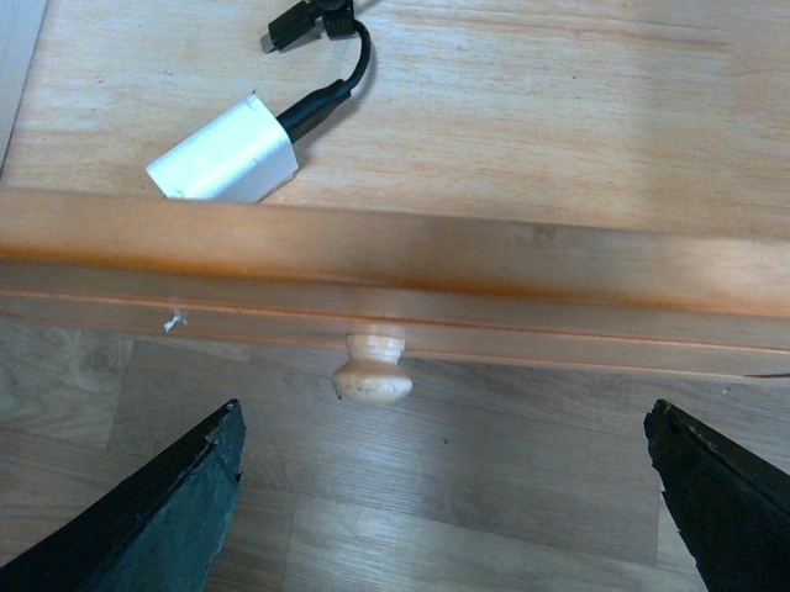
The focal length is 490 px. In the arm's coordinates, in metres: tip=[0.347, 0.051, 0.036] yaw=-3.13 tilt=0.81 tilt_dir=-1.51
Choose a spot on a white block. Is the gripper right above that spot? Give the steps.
White block: at (230, 156)
Spot straight below the gripper: (422, 436)
Error right in the image ≈ -0.067 m
Error up in the image ≈ 0.086 m
Image right, in the arm's axes = (cos(yaw), sin(yaw)) = (cos(-3.13), sin(-3.13)) = (-1.000, -0.012)
Image up, in the arm's axes = (-sin(yaw), cos(yaw)) = (0.012, -1.000)
Move = error right × image right + error up × image up = -0.067 × (-1.000, -0.012) + 0.086 × (0.012, -1.000) = (0.068, -0.085) m
Target = tip + move = (0.347, 0.051) + (0.068, -0.085) = (0.415, -0.034) m
Length of the move = √(0.068² + (-0.085)²) = 0.109 m
Lined up (within 0.02 m)? 0.109 ≥ 0.02, so no
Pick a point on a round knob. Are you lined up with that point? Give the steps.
Round knob: at (373, 370)
Spot straight below the gripper: (422, 436)
Error right in the image ≈ -0.016 m
Error up in the image ≈ 0.014 m
Image right, in the arm's axes = (cos(yaw), sin(yaw)) = (cos(-3.13), sin(-3.13)) = (-1.000, -0.012)
Image up, in the arm's axes = (-sin(yaw), cos(yaw)) = (0.012, -1.000)
Move = error right × image right + error up × image up = -0.016 × (-1.000, -0.012) + 0.014 × (0.012, -1.000) = (0.016, -0.014) m
Target = tip + move = (0.347, 0.051) + (0.016, -0.014) = (0.363, 0.037) m
Length of the move = √(0.016² + (-0.014)²) = 0.021 m
Lined up (within 0.02 m)? 0.021 ≥ 0.02, so no
